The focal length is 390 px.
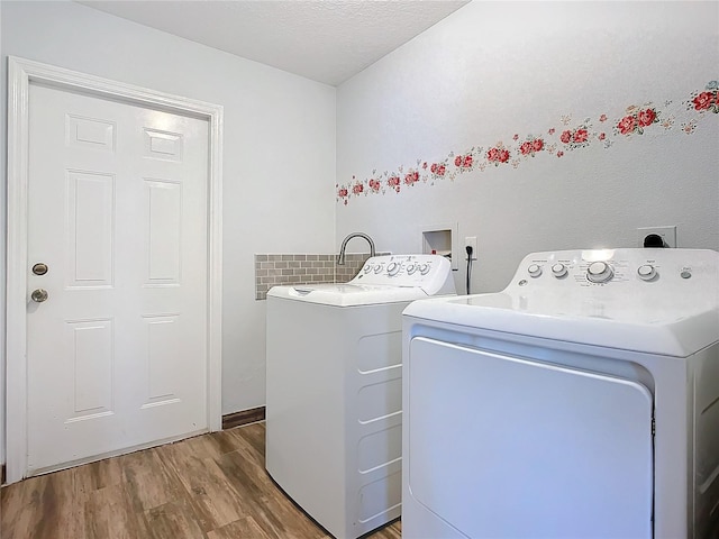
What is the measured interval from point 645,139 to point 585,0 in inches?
22.9

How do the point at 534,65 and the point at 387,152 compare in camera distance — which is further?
the point at 387,152

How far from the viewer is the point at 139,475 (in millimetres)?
1817

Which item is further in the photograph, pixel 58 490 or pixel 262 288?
pixel 262 288

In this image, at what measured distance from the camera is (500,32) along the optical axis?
5.61ft

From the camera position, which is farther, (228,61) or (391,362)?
(228,61)

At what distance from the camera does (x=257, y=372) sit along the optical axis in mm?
2447

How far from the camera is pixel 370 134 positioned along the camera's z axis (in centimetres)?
245

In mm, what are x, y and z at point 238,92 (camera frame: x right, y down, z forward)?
(-734, -1076, 2359)

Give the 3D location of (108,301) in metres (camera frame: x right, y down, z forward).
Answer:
(-1.30, 0.17, 2.01)

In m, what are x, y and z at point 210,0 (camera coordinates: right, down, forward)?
(-0.71, -1.28, 1.85)

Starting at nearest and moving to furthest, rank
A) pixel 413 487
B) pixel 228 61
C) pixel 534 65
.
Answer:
pixel 413 487 → pixel 534 65 → pixel 228 61

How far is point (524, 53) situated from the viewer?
1632 millimetres

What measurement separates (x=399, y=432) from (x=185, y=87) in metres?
2.12

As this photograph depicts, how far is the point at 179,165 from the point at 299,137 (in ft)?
2.61

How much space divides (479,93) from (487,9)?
0.37 metres

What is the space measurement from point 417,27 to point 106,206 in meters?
1.87

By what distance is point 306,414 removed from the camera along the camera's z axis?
153cm

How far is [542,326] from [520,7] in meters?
1.50

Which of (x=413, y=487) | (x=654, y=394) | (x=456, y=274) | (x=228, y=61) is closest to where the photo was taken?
(x=654, y=394)

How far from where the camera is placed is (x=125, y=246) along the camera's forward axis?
6.72ft

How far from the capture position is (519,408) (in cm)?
85

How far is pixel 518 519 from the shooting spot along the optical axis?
86 centimetres
